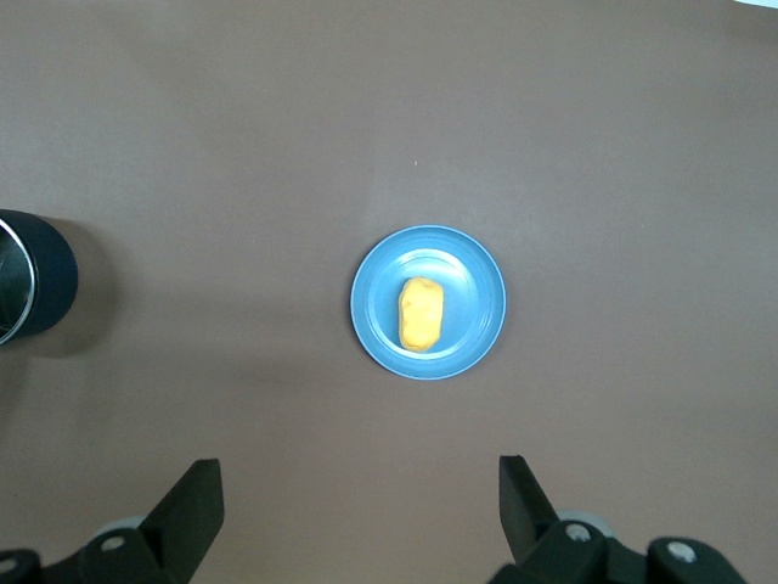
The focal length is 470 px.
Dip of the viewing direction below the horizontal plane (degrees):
85
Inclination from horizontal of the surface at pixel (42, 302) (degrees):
85
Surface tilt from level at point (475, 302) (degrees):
7
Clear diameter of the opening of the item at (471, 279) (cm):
17.8
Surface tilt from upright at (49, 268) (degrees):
5
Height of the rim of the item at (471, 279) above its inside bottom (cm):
1.4
